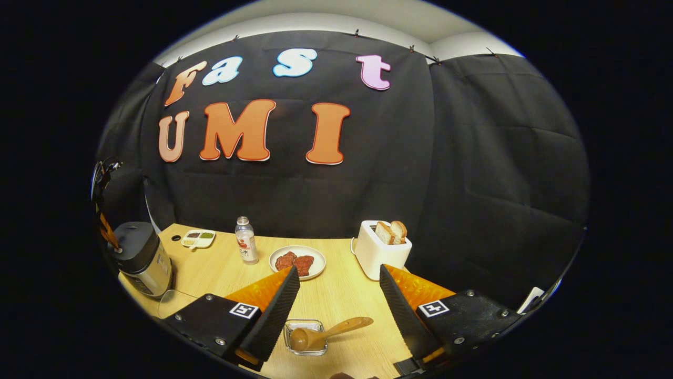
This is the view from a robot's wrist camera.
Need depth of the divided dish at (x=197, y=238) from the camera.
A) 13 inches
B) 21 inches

B

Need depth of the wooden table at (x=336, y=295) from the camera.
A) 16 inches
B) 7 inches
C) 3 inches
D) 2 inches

A

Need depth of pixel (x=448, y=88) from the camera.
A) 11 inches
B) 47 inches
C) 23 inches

C

